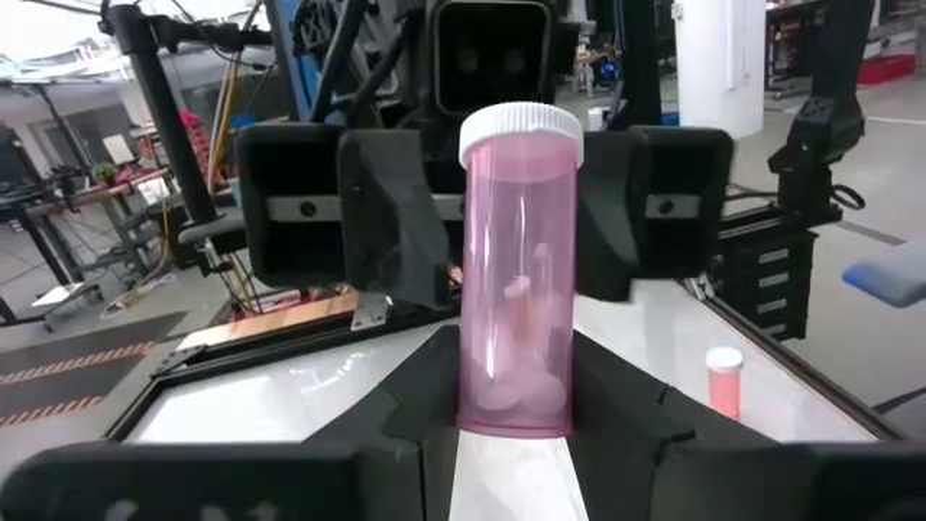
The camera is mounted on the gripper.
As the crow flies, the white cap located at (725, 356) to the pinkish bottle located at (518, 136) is 14 inches.
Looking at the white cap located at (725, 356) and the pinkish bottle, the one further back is the white cap.
